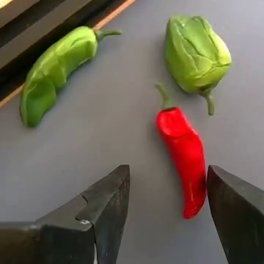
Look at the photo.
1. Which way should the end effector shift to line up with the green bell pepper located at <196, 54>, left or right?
The green bell pepper located at <196, 54>? right.
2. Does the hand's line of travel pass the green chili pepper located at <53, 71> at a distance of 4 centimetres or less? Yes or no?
no
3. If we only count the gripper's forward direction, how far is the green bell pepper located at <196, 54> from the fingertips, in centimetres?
I'd say 2 centimetres.
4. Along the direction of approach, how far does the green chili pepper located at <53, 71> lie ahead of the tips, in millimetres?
7 millimetres ahead.
